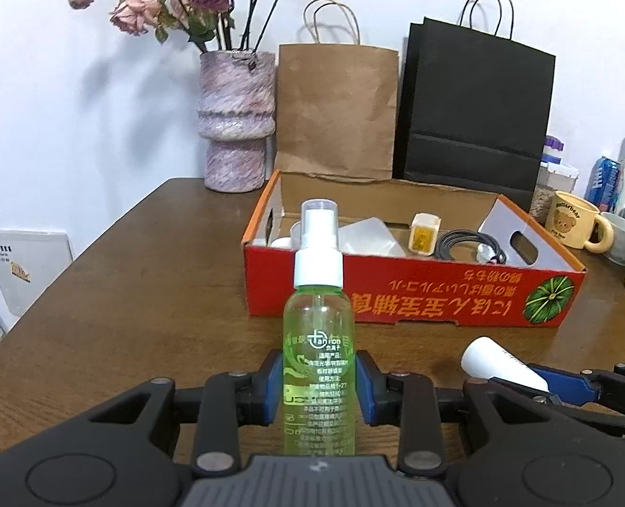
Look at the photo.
The surface at (543, 95) lies at roughly 18 inches from the camera.
In this image, the depth of the surface at (284, 2) is roughly 21 inches.
Seen from the camera, the surface at (49, 96) lies at a depth of 23 inches.
Seen from the camera, the surface at (466, 249) lies at a depth of 18 inches.
Checking the surface at (203, 437) against the surface at (313, 335), the one with less depth is the surface at (203, 437).
The distance from the camera to the surface at (429, 408) is 3 inches.
